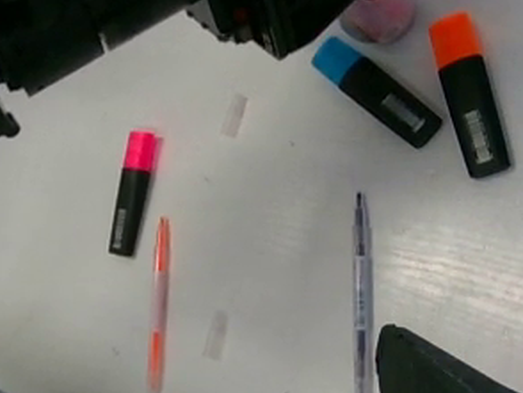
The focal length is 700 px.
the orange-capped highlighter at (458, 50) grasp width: 0.026 metres
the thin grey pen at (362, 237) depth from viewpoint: 0.462 metres
